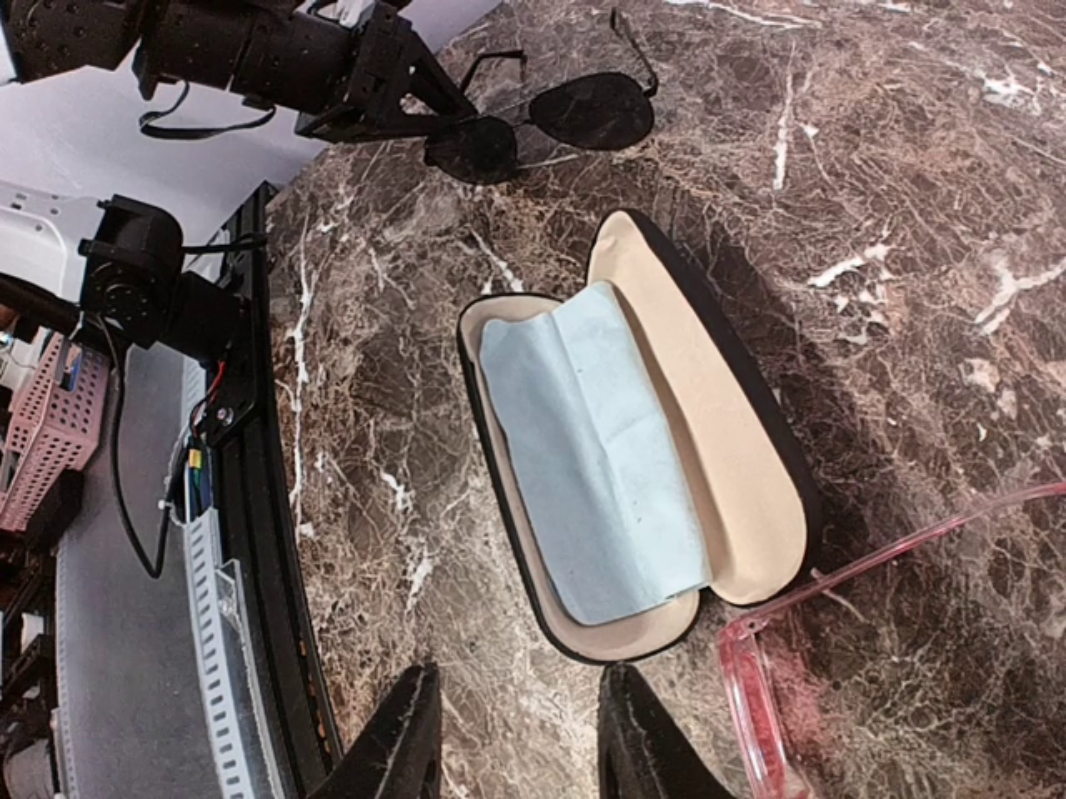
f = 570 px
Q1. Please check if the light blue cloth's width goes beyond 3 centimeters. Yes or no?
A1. yes

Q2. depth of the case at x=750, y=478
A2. Relative to the camera, the case at x=750, y=478 sits at a depth of 16.8 centimeters.

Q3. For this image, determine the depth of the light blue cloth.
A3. The range from the camera to the light blue cloth is 23.4 centimeters.

